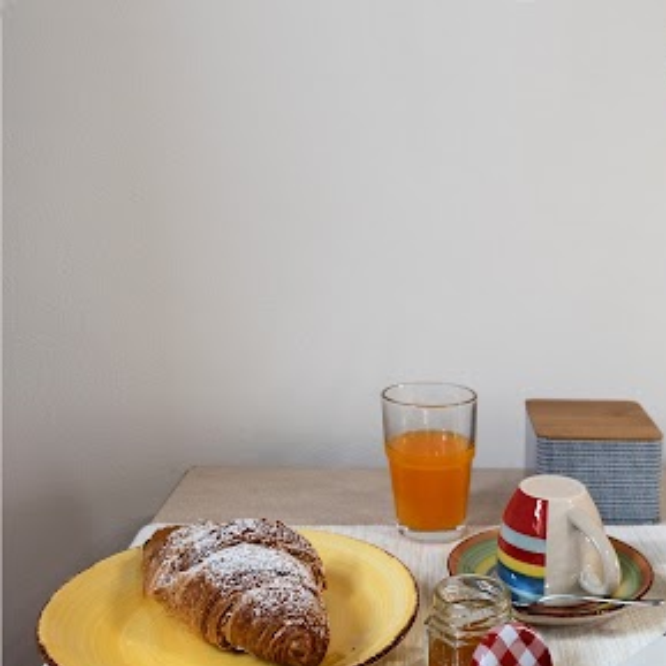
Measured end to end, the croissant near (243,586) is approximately 13.2 centimeters.
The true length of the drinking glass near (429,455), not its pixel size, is 12.3 centimeters.
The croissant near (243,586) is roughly 9.0 centimeters across.
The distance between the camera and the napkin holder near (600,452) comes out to 127.7 centimeters.
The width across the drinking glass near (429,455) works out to 6.9 centimeters.
